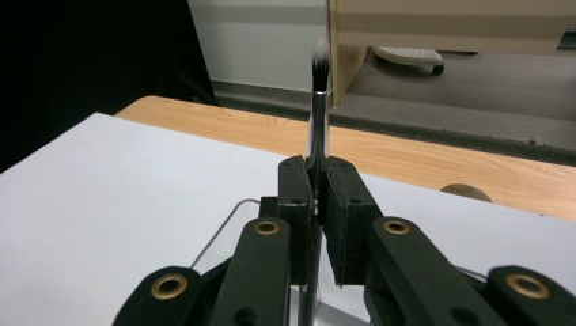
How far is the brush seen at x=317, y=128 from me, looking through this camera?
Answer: About 3.6 in
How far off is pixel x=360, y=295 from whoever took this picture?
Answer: About 8.6 in
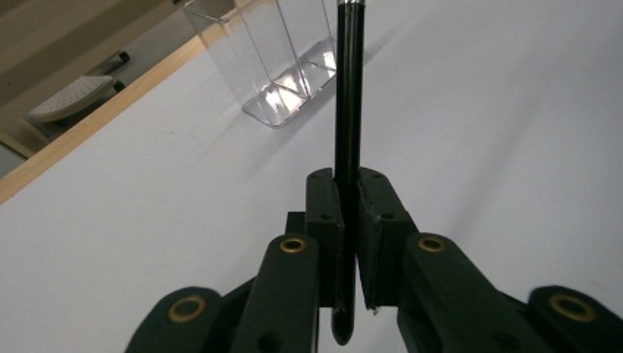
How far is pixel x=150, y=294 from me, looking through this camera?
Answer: About 8.5 in
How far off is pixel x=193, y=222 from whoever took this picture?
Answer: About 9.6 in
